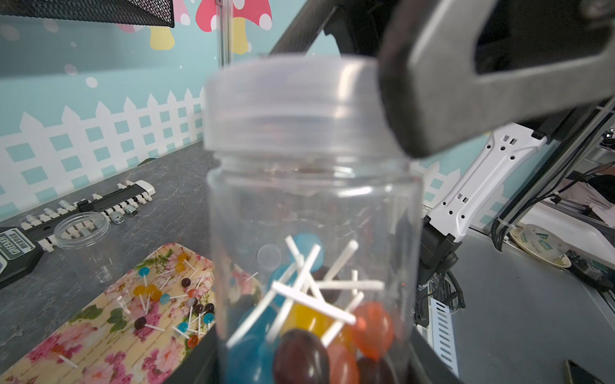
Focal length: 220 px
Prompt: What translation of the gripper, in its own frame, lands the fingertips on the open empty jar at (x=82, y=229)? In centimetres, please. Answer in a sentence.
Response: The gripper should go 31 centimetres left, 9 centimetres down and 17 centimetres forward.

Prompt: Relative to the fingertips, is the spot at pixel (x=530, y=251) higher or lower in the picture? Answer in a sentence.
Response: In the picture, the spot at pixel (x=530, y=251) appears higher than the fingertips.

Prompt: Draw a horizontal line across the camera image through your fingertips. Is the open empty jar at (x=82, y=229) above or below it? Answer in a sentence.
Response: In the camera image, the open empty jar at (x=82, y=229) is above the fingertips.

